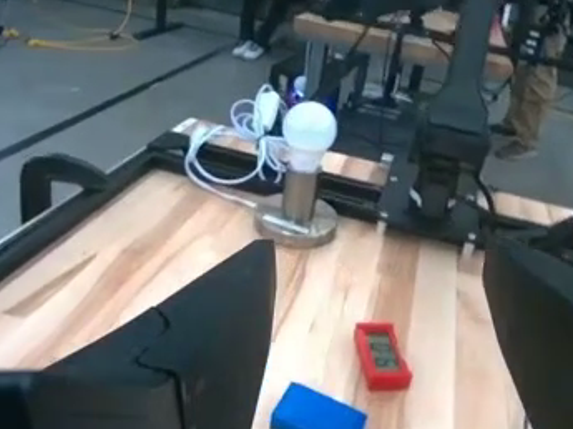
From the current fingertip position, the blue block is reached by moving 3 centimeters left, 24 centimeters down and 20 centimeters forward.
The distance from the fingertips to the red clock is 36 centimeters.
